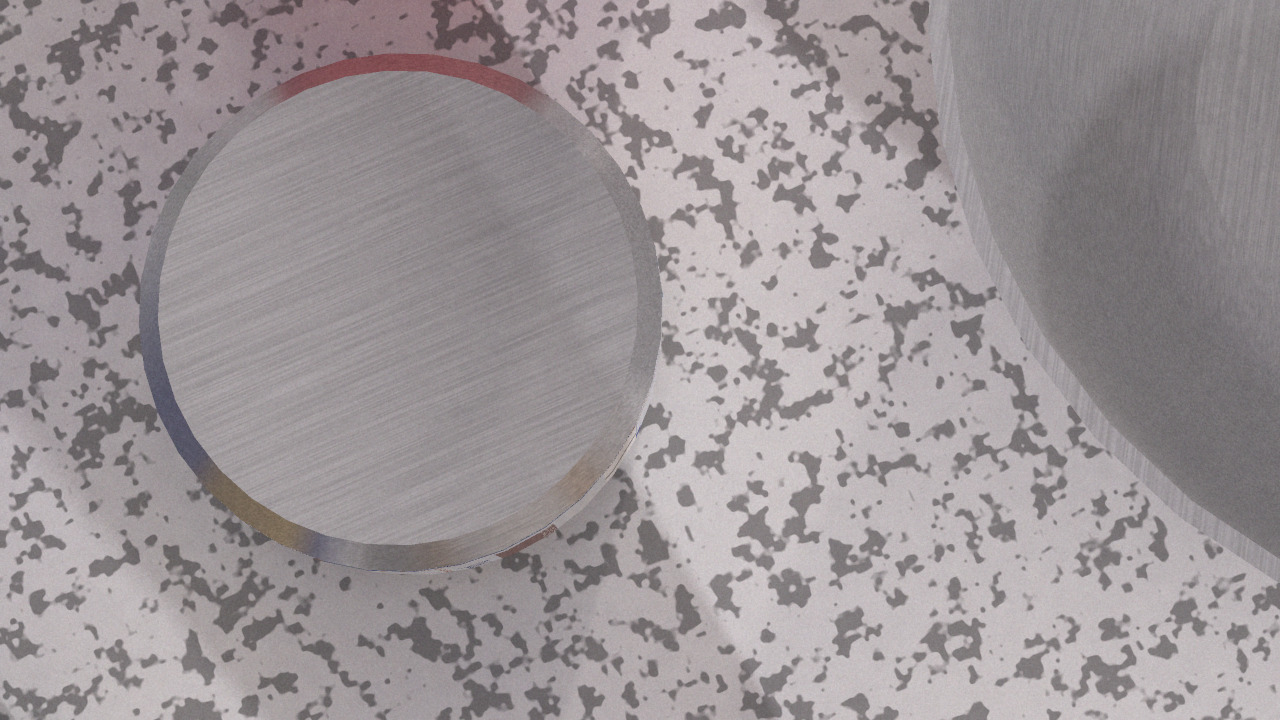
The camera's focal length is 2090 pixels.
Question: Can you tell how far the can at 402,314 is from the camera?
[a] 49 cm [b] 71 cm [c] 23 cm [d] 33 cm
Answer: d

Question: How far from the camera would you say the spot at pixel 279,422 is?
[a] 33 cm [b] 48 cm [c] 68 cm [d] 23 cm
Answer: a

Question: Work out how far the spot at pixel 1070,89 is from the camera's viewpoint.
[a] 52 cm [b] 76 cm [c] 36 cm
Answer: c

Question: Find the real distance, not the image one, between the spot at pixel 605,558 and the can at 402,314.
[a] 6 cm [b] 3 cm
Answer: a

